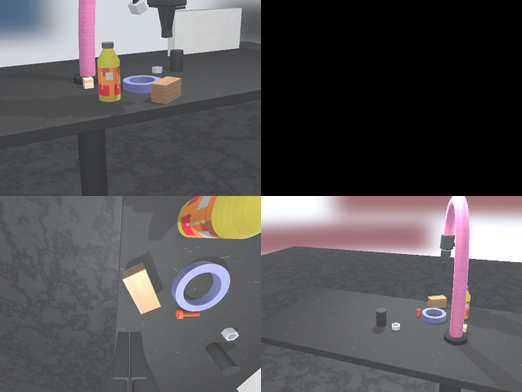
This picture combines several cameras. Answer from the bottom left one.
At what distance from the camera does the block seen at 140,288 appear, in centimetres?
19.3 cm.
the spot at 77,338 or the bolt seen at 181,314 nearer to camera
The bolt seen at 181,314.
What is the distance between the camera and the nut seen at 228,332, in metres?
0.301 m.
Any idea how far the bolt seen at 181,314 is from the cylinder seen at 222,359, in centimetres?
18.9 cm.
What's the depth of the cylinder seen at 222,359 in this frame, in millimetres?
299 mm.
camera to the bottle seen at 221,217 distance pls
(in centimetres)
10.3 cm.
